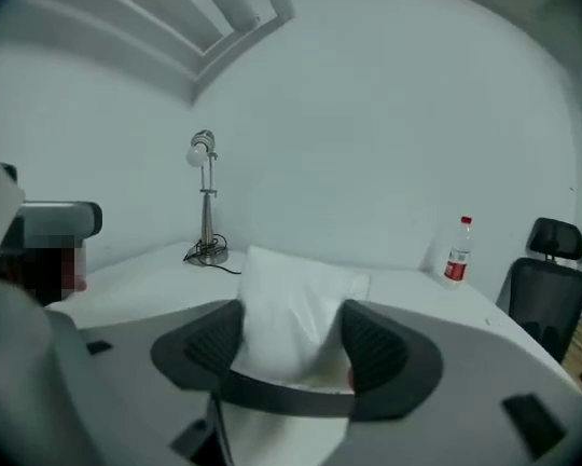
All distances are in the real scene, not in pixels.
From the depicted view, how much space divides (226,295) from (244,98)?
2.405 ft

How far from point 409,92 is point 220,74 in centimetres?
81.9

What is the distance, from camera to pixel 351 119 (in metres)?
0.46

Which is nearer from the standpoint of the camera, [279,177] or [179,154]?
[279,177]

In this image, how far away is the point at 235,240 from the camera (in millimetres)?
677

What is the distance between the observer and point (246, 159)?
592 millimetres

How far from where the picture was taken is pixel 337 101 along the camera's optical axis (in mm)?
460

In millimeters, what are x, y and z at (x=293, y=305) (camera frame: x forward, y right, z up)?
(94, 2, -44)

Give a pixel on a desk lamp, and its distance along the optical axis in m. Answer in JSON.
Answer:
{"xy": [207, 192], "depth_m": 0.498}

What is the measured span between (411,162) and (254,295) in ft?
2.01

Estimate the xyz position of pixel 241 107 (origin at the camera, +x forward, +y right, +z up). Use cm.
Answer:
(54.9, -20.4, 52.0)

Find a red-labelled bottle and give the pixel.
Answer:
(459, 249)

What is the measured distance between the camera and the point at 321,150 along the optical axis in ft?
1.69

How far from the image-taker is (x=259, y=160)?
580 mm

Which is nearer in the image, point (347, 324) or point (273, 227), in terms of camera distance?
point (347, 324)

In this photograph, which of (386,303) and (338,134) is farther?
(338,134)

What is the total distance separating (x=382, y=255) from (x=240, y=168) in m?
0.63

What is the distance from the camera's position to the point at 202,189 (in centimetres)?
49.0

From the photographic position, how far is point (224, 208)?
2.172ft
